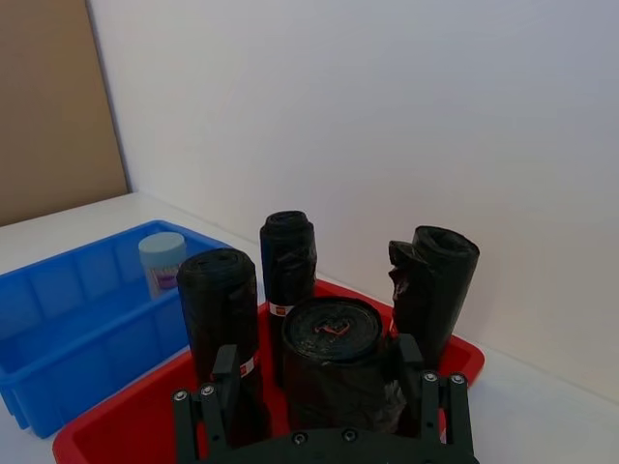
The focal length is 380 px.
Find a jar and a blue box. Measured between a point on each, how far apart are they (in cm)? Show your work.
Jar: pixel (162, 262), depth ≈ 41.1 cm
Blue box: pixel (68, 330), depth ≈ 42.2 cm
Gap in the image plane ≈ 13.5 cm
Depth gap = 42.2 - 41.1 = 1.1 cm
Straight-line distance = √(gap in the image plane² + depth gap²) = √(13.5² + 1.1²) = 13.5 cm
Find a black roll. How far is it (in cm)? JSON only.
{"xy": [334, 359], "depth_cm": 15.6}
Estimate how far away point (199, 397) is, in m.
0.141
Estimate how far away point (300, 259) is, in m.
0.283
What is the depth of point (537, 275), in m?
0.334
